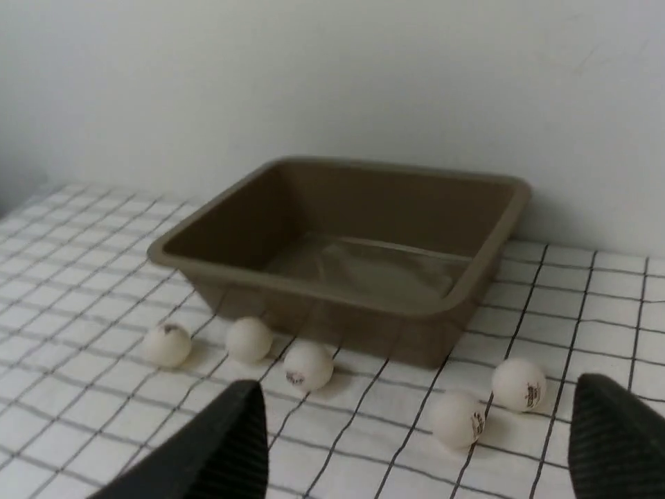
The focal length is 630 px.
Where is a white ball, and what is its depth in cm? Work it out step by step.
Position in the image: (517, 380)
Edge pixels: (492, 385), (546, 385)
Apparent size = 546 - 492 = 54 px
Actual size: about 4.0 cm
Distance from the camera = focal length * actual size / apparent size = 630 * 4.0 / 54 = 46.7 cm
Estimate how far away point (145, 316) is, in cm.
67.3
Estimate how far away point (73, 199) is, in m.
0.984
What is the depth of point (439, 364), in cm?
52.0
